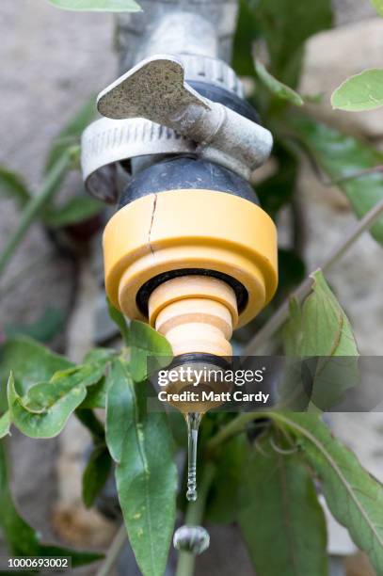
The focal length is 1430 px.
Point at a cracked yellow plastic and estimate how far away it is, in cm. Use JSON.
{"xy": [190, 246], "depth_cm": 31.0}
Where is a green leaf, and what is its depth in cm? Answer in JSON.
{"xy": [144, 474], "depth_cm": 33.1}
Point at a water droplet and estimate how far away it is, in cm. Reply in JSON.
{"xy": [192, 453], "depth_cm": 32.6}
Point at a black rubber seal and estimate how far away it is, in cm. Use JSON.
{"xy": [185, 180], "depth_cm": 32.4}
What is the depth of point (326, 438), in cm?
35.0
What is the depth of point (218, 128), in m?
0.328
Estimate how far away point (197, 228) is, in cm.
31.1
